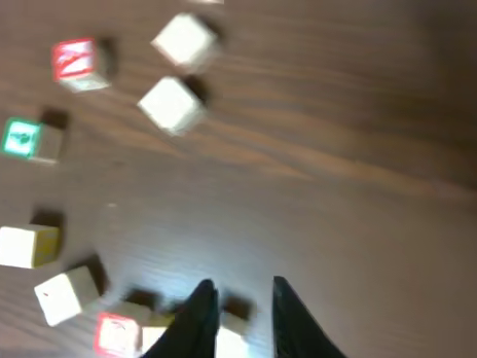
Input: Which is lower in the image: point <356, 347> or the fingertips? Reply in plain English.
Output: Point <356, 347> is lower in the image.
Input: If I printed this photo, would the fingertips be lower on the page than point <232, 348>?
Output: No.
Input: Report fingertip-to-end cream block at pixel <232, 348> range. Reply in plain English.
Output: Straight-line range from the fingertips to the end cream block at pixel <232, 348>: 6.1 in.
